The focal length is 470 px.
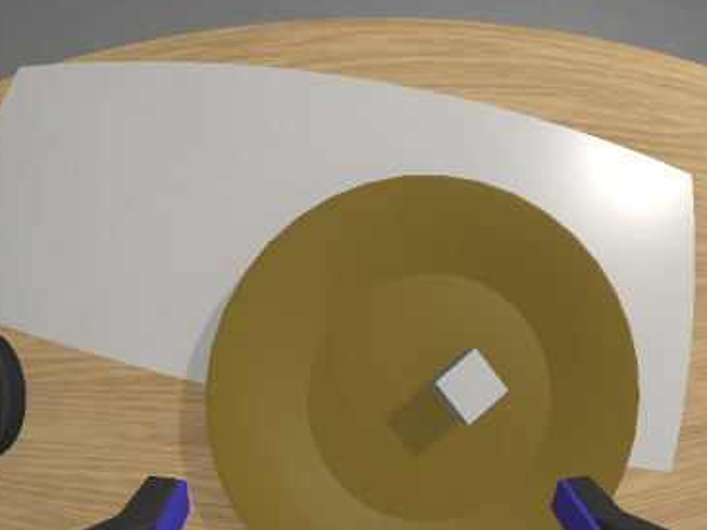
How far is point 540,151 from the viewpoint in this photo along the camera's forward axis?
10.77 inches

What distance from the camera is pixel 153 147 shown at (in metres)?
0.272

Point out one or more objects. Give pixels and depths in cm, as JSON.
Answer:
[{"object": "plate", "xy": [370, 417], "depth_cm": 23.1}, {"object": "block", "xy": [467, 386], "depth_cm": 21.1}]

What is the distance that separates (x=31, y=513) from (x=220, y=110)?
0.288 m

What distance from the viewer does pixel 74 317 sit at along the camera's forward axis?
0.245 m

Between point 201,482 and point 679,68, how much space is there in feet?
1.508

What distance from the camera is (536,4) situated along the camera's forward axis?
3.727 feet

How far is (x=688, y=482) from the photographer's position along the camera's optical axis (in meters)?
0.225

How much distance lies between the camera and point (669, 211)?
0.267 metres

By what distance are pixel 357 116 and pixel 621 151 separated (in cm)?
17.9

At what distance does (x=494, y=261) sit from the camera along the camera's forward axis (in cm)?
24.7

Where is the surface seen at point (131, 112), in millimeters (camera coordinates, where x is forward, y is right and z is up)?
(279, -146, 106)

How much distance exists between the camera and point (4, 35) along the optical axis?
113.3cm

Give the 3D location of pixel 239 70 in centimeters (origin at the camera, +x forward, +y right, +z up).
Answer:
(28.5, -7.2, 13.1)
